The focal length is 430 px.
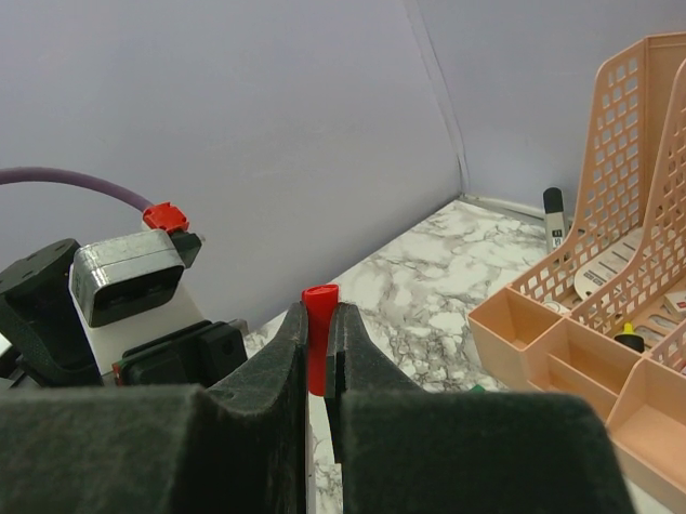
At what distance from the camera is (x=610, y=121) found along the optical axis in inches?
18.93

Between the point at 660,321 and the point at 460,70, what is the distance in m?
0.507

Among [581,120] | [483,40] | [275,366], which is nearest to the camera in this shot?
[275,366]

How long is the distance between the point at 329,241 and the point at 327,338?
69.9cm

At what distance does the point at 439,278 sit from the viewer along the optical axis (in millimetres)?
701

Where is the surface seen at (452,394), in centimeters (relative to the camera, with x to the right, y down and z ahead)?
(0.9, 1.1, 3.4)

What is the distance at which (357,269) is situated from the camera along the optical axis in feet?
2.664

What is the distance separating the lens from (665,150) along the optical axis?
0.414 meters

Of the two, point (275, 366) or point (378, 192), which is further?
point (378, 192)

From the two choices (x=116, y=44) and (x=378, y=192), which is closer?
(x=116, y=44)

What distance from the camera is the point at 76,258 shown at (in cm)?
18.6

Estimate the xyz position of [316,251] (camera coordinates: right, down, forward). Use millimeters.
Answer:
(-51, -10, 819)

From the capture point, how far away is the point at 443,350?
0.574m

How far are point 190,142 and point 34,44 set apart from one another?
218 mm

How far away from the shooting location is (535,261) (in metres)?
0.646

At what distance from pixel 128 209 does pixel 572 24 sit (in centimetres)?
66.7

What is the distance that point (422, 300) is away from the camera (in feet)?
2.200

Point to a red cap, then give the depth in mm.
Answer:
(319,299), 137 mm
